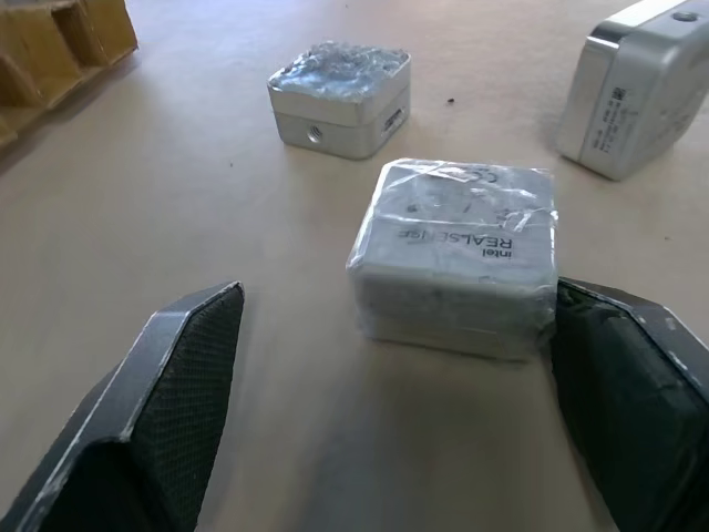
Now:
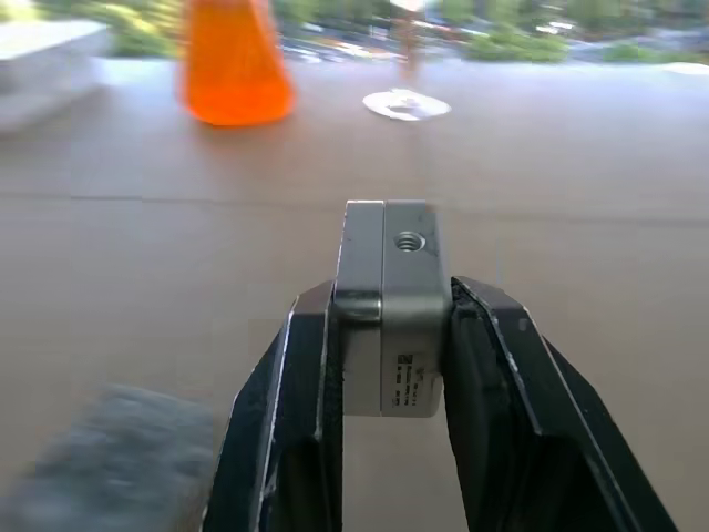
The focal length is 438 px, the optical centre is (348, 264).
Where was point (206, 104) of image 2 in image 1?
out of view
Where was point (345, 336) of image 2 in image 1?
on the gripper
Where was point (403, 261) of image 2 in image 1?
moved
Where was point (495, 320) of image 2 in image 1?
on the gripper
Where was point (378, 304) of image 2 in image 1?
moved
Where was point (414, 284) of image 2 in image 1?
moved
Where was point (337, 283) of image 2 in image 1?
moved
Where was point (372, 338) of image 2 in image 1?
moved
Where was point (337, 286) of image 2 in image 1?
moved
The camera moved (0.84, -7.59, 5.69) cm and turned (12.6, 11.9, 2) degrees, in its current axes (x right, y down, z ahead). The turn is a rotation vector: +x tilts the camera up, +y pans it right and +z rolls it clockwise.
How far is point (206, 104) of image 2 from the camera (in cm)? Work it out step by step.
Match in image 1: out of view, so can't triangulate
Depth by eye ≈ 36.2 cm
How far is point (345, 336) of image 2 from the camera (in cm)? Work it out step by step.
Match in image 1: it moves with the camera, so can't triangulate
Depth by eye ≈ 8.3 cm
